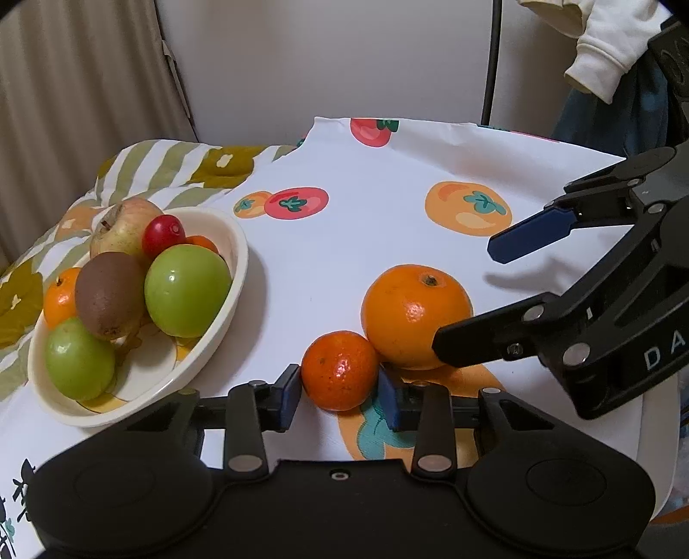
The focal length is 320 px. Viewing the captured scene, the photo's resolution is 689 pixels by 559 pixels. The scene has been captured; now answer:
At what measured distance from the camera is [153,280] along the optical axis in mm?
160

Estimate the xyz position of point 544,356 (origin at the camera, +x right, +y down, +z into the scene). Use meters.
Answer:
(0.056, 0.016, 0.073)

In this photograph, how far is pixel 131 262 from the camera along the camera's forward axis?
165 millimetres

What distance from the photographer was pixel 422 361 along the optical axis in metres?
0.141

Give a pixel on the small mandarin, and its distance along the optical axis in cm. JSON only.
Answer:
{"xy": [339, 371], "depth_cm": 13.9}

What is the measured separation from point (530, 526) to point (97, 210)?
112.1 cm

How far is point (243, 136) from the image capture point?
107.2 centimetres

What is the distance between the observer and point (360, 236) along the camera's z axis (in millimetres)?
247

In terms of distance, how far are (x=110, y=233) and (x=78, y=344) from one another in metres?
0.085

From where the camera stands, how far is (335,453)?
141mm

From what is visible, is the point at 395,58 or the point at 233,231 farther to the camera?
the point at 395,58

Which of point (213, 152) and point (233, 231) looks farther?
point (213, 152)

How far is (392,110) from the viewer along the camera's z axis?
2.412 feet

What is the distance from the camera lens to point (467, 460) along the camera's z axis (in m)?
0.125

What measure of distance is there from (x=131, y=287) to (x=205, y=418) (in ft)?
0.356

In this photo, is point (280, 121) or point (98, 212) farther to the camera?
point (280, 121)

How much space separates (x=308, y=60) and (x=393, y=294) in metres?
0.892

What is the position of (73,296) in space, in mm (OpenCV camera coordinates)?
(-191, -2, 171)
